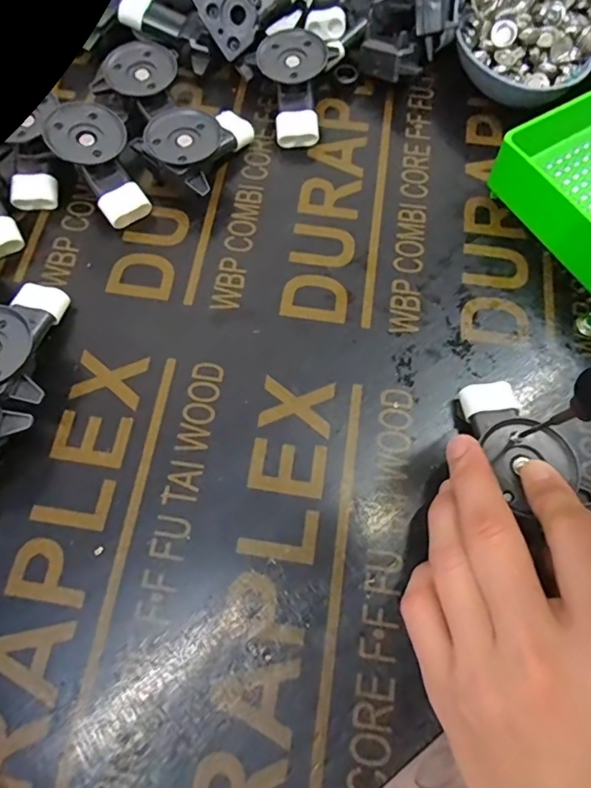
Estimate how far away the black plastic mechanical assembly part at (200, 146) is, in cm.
28.8
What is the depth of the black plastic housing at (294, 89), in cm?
30.5
